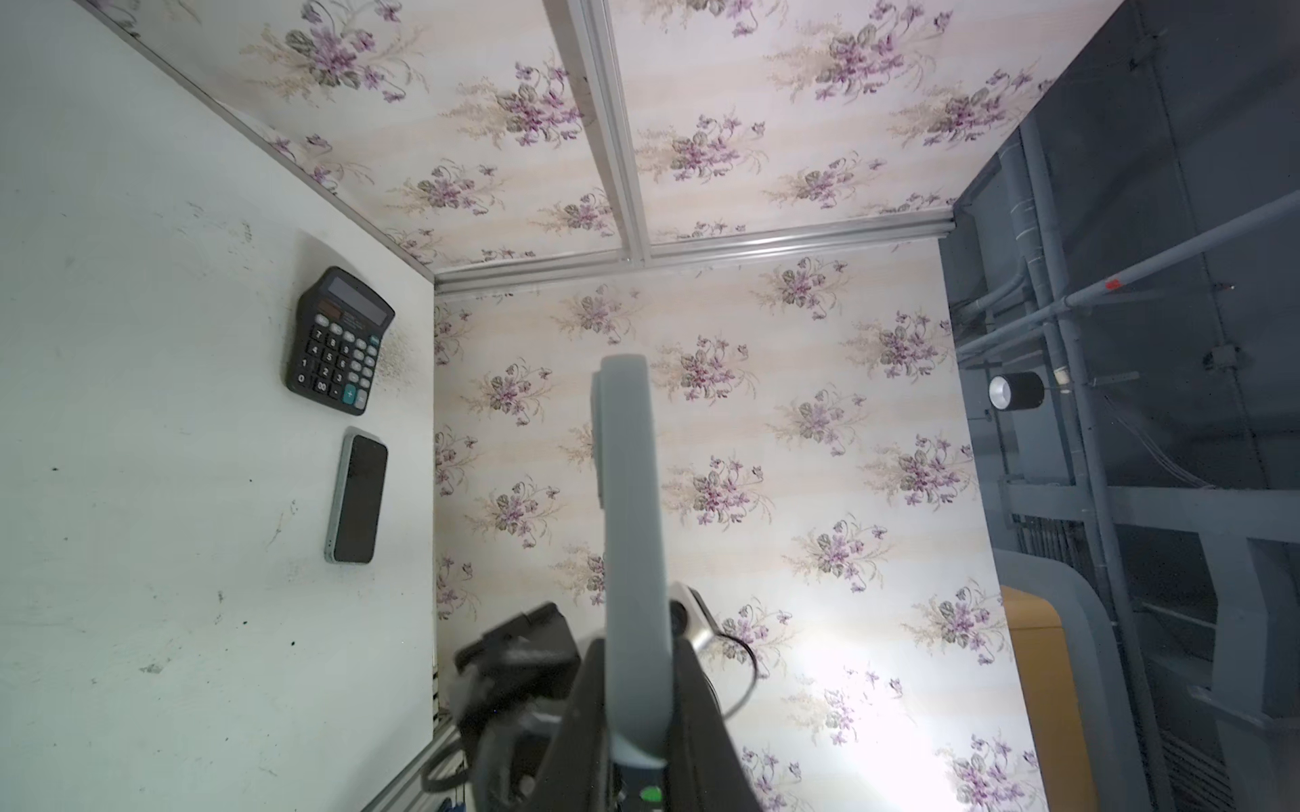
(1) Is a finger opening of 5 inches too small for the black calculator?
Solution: No.
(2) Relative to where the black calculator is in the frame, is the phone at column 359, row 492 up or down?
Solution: Down.
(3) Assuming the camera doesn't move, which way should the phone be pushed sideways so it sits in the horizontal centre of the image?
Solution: Right.
